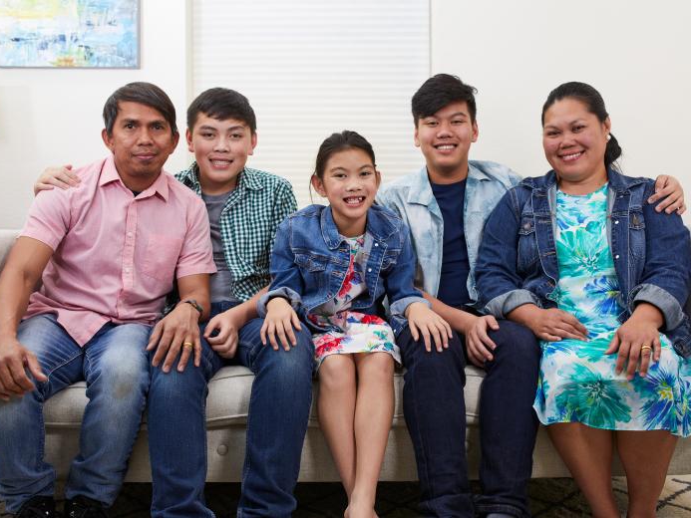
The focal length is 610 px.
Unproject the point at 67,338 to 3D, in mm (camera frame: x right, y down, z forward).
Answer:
(-651, 185, 1427)

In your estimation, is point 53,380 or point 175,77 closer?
point 53,380

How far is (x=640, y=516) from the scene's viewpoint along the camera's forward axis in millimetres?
1335

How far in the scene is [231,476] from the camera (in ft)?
4.56

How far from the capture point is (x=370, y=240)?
1.58 meters

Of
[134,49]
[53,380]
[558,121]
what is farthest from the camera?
[134,49]

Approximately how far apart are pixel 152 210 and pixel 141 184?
0.08m

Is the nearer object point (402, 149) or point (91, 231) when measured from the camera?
point (91, 231)

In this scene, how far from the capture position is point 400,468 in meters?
1.41

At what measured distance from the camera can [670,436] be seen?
1.33 metres

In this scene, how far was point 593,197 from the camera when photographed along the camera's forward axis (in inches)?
63.3

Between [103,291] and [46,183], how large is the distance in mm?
314

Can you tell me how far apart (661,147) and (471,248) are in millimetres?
1151

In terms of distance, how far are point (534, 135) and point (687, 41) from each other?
66 centimetres

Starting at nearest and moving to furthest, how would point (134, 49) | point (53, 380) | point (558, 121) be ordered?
point (53, 380)
point (558, 121)
point (134, 49)

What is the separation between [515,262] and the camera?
1635mm

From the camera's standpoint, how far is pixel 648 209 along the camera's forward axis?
154 cm

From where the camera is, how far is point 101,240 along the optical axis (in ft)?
4.94

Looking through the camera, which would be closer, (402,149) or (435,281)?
(435,281)

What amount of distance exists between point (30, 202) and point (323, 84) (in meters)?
1.29

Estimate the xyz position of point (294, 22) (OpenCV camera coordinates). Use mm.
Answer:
(-211, -982, 2529)

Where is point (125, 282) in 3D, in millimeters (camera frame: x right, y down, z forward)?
(-541, 58, 1499)

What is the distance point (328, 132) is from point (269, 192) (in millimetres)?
915
